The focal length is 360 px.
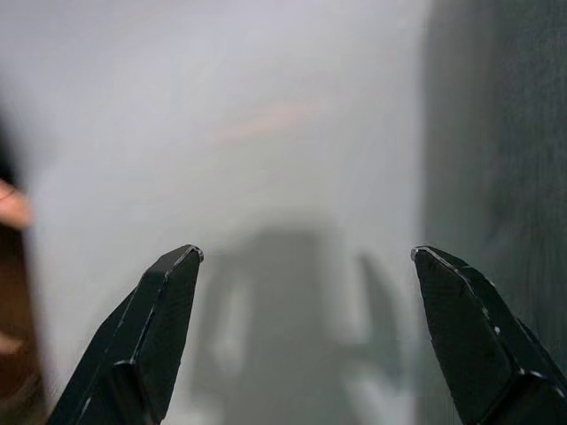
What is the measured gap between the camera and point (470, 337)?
0.257 ft

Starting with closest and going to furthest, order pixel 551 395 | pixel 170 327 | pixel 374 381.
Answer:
pixel 551 395 → pixel 170 327 → pixel 374 381

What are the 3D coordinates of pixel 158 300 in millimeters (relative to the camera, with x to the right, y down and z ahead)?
(-28, 19, 78)

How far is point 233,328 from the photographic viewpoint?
16.7 cm

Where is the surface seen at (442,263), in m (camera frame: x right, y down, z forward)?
(0.040, 0.013, 0.093)

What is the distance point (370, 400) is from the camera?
0.151 m

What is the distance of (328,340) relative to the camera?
0.530 ft

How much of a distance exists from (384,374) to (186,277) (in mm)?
104

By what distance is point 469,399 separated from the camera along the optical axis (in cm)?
7.7

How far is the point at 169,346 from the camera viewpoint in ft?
0.272

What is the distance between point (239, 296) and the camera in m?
0.171

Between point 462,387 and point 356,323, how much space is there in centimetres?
8.4

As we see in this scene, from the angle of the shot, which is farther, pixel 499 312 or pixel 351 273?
pixel 351 273

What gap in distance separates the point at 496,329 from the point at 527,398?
1.2cm

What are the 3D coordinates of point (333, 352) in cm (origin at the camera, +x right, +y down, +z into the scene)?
(2.1, 6.3, 15.9)

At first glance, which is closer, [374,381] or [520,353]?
[520,353]

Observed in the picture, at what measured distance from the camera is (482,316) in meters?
0.074

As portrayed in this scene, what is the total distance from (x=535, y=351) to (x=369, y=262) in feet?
0.342

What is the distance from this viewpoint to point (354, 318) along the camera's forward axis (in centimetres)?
16.3

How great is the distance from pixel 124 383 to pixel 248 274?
4.22 inches

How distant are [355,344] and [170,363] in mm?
99

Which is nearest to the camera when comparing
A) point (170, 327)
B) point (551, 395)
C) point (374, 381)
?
point (551, 395)

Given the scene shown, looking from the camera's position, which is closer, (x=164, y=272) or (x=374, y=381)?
(x=164, y=272)
